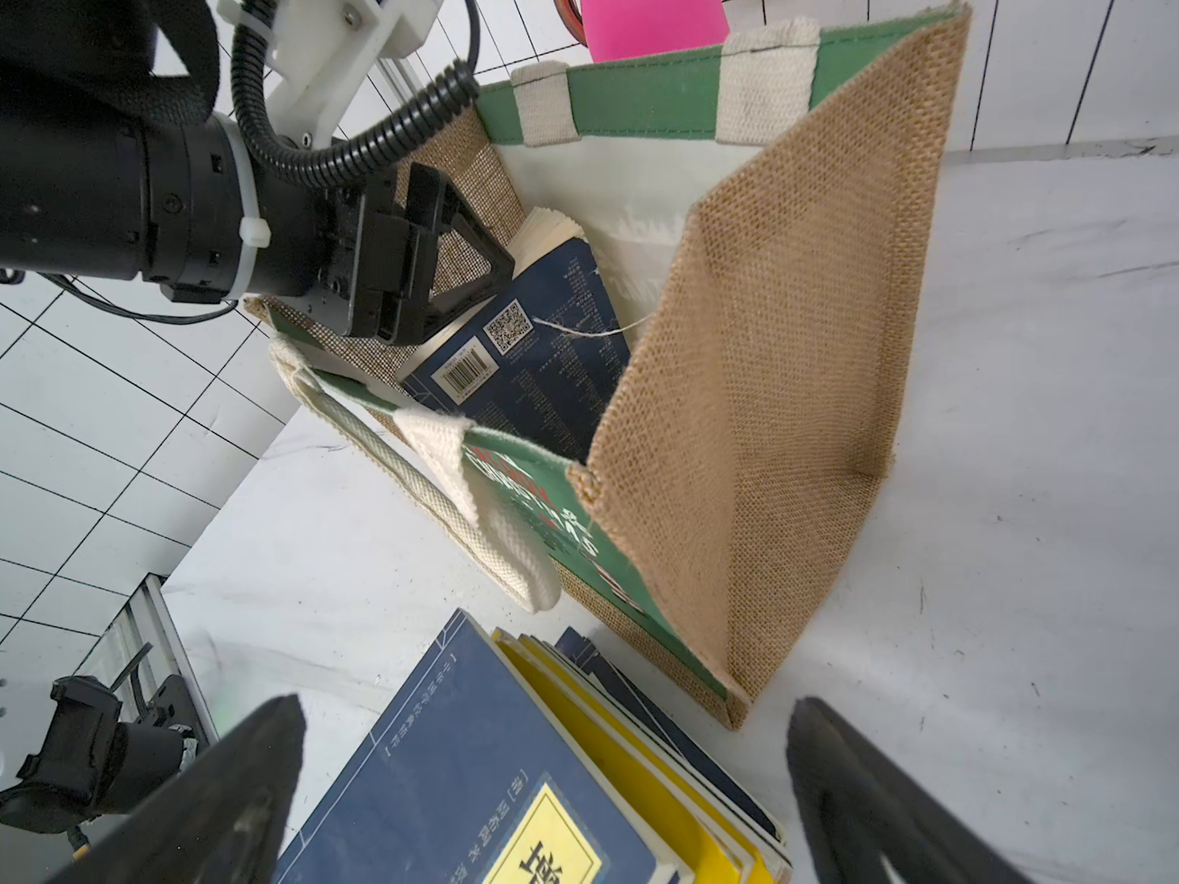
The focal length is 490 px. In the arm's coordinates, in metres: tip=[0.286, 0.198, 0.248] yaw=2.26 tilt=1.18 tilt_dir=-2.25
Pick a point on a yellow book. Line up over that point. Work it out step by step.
Yellow book: pixel (673, 815)
Spot straight below the gripper: (696, 794)
Error right in the picture ≈ -0.008 m
Error up in the picture ≈ -0.006 m
Picture right, in the arm's axes = (cos(yaw), sin(yaw)) = (cos(2.26), sin(2.26)) = (-0.636, 0.772)
Picture up, in the arm's axes = (-sin(yaw), cos(yaw)) = (-0.772, -0.636)
Move = error right · picture right + error up · picture up = -0.008 · (-0.636, 0.772) + (-0.006) · (-0.772, -0.636) = (0.010, -0.002) m
Goal = tip + move = (0.286, 0.198) + (0.010, -0.002) = (0.296, 0.196) m
Length of the move = √(0.010² + (-0.002)²) = 0.010 m
Lined up before the move (within 0.02 m)? 0.010 < 0.02, so yes
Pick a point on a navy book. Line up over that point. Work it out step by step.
Navy book: pixel (467, 796)
Spot straight below the gripper: (696, 794)
Error right in the picture ≈ -0.082 m
Error up in the picture ≈ -0.001 m
Picture right, in the arm's axes = (cos(yaw), sin(yaw)) = (cos(2.26), sin(2.26)) = (-0.636, 0.772)
Picture up, in the arm's axes = (-sin(yaw), cos(yaw)) = (-0.772, -0.636)
Move = error right · picture right + error up · picture up = -0.082 · (-0.636, 0.772) + (-0.001) · (-0.772, -0.636) = (0.053, -0.063) m
Goal = tip + move = (0.286, 0.198) + (0.053, -0.063) = (0.339, 0.135) m
Length of the move = √(0.053² + (-0.063)²) = 0.082 m
Lined up before the move (within 0.02 m)? 0.082 ≥ 0.02, so no
